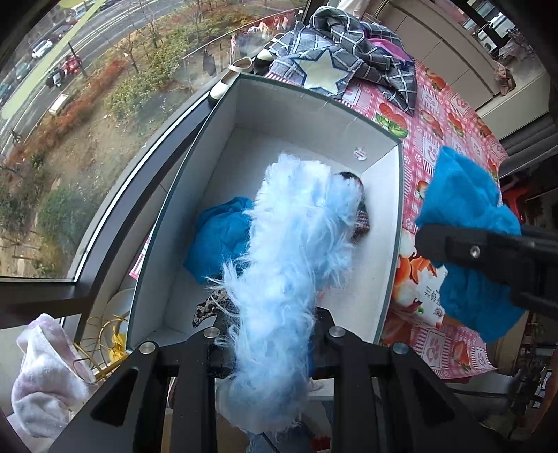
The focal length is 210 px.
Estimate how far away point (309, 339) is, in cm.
7.7
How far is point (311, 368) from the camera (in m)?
0.068
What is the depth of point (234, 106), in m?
0.217
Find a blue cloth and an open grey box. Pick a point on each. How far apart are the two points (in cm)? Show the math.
Blue cloth: at (220, 237), depth ≈ 19.1 cm
Open grey box: at (307, 94), depth ≈ 19.3 cm
Gap across the image ≈ 17.7 cm
Depth gap = 19.3 - 19.1 = 0.2 cm
Total distance = sqrt(gap across the image^2 + depth gap^2) = sqrt(17.7^2 + 0.2^2) = 17.7 cm
